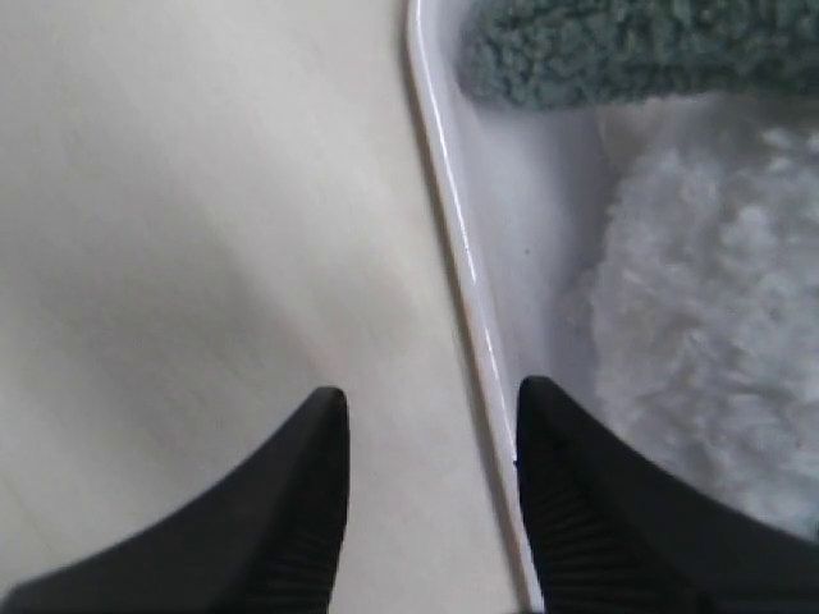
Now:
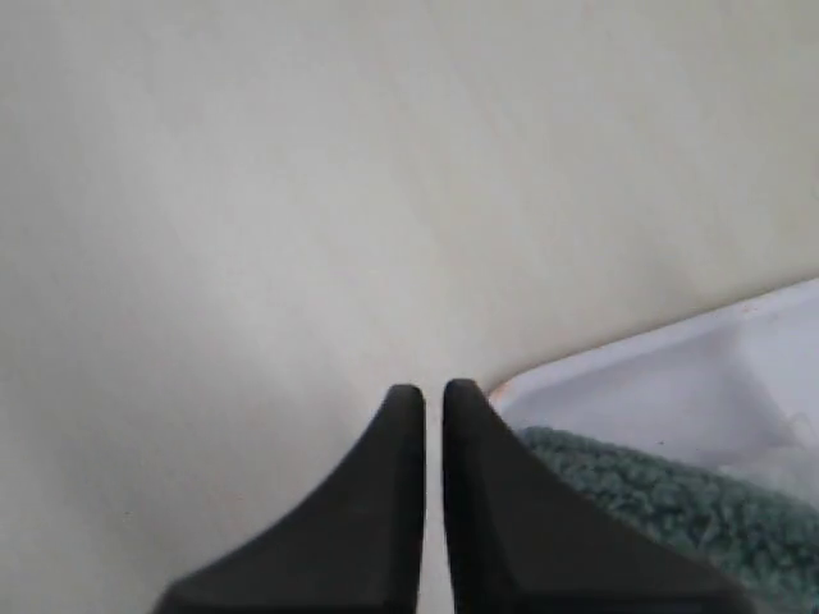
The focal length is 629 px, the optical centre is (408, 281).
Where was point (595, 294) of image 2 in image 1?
out of view
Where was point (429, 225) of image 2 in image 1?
out of view
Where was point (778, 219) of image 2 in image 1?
out of view
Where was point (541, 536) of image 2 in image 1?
on the gripper
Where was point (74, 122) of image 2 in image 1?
out of view
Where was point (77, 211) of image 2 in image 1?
out of view
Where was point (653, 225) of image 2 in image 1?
out of view
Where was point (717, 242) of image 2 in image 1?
out of view
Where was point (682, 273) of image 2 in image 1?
out of view
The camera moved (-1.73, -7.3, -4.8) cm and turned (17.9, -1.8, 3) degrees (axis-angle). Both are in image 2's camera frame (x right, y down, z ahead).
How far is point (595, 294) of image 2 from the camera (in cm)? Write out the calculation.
Same point in image 1: out of view, so can't triangulate
Estimated depth: about 24.0 cm
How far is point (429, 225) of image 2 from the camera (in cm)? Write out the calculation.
Same point in image 1: out of view, so can't triangulate
Estimated depth: about 22.9 cm
